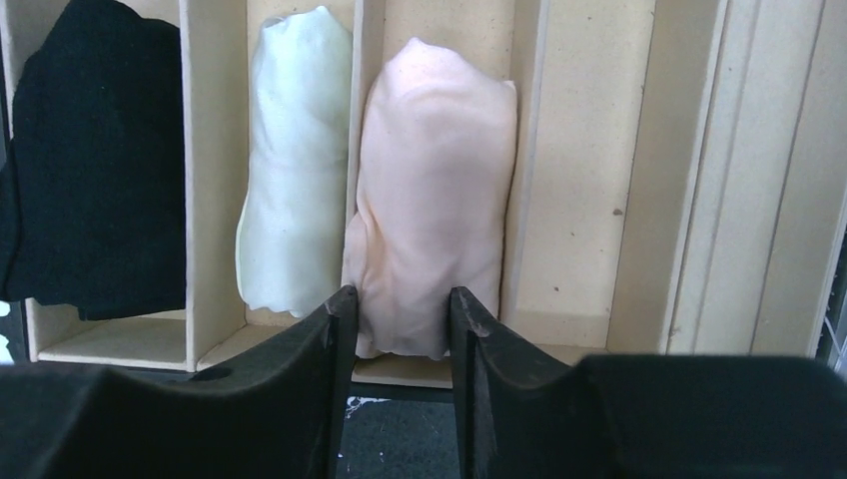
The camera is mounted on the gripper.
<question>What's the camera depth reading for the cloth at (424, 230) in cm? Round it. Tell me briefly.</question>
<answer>Close to 14 cm.</answer>
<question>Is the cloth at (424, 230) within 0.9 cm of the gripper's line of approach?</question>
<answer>no</answer>
